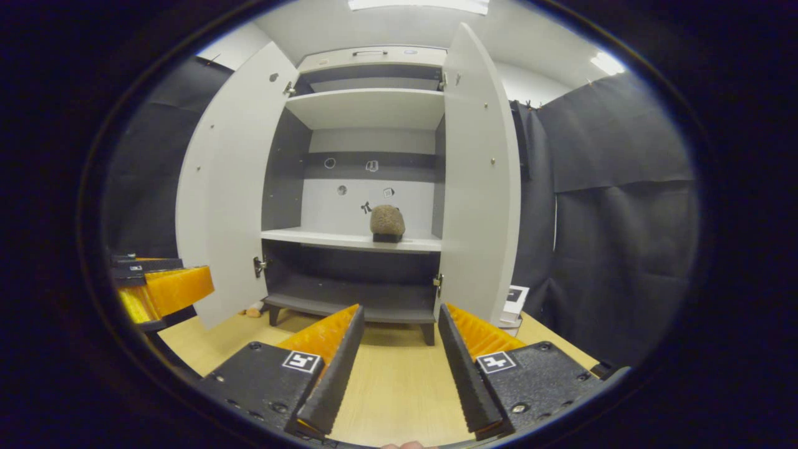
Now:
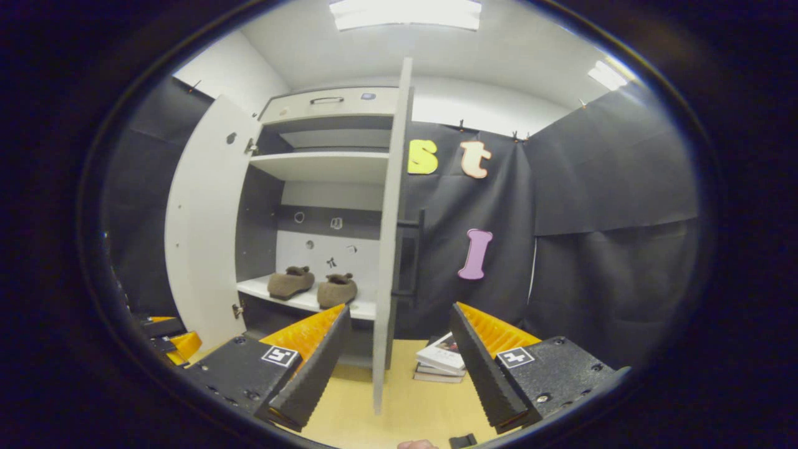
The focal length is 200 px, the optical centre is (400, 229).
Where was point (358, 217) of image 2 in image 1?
[395, 159]
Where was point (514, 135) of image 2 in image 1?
[527, 103]
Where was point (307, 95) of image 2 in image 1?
[347, 48]
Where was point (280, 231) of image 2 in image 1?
[307, 179]
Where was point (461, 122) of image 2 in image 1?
hidden
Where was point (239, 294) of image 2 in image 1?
[263, 244]
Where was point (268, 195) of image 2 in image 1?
[297, 141]
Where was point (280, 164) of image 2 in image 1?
[319, 106]
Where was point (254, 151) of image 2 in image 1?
[292, 93]
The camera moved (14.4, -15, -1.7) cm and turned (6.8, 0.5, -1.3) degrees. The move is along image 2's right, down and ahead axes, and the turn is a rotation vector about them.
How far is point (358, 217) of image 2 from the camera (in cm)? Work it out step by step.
In image 1: (395, 159)
Lens distortion: too large to triangulate
Estimated depth ≈ 73.8 cm
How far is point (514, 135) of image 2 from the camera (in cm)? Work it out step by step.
In image 1: (527, 103)
Lens distortion: too large to triangulate
Estimated depth ≈ 103.0 cm
